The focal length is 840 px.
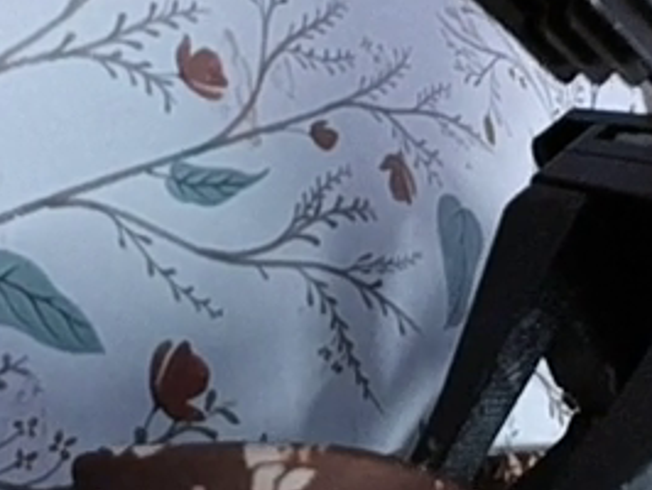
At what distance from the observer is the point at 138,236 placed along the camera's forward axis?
119 mm

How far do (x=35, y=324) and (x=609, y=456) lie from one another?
0.078 meters

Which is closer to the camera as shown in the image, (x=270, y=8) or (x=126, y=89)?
(x=126, y=89)

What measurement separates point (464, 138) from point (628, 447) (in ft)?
0.379

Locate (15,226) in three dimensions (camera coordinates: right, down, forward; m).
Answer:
(-0.040, -0.003, 0.104)

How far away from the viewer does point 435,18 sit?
211mm

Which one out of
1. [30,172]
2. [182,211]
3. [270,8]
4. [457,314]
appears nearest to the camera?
[30,172]

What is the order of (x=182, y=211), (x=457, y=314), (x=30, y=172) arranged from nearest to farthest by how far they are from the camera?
1. (x=30, y=172)
2. (x=182, y=211)
3. (x=457, y=314)

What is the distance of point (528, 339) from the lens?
5.28 inches

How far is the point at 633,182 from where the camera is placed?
13.5cm

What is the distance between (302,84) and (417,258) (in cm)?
4.5

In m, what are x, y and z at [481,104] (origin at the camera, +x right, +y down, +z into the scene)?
(0.042, -0.038, 0.219)

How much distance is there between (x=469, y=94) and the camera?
8.50 inches

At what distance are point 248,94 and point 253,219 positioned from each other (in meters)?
0.024

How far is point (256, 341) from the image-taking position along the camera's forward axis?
13.3 cm

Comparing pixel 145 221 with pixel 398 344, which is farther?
pixel 398 344

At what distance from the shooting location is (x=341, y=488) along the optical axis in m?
0.076

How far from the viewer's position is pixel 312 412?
0.455ft

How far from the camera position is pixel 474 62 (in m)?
0.223

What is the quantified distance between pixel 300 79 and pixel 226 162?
0.100 ft

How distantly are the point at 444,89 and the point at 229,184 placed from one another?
87 millimetres

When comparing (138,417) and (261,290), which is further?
(261,290)

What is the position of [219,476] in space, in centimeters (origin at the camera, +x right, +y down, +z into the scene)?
(-1.0, 2.1, 7.5)
